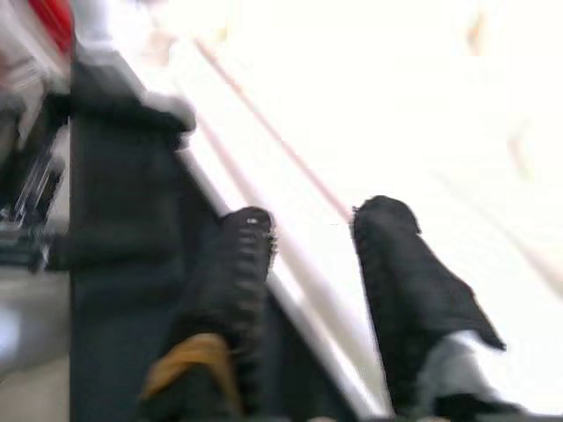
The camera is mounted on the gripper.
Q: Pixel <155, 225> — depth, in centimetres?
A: 19.9cm.
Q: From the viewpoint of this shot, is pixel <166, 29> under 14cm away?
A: No.
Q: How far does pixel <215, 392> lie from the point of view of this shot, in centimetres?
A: 6.0cm.
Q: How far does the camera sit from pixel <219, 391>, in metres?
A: 0.060m.
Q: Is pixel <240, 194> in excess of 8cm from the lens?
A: Yes.
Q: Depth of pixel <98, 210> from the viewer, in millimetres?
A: 198mm.
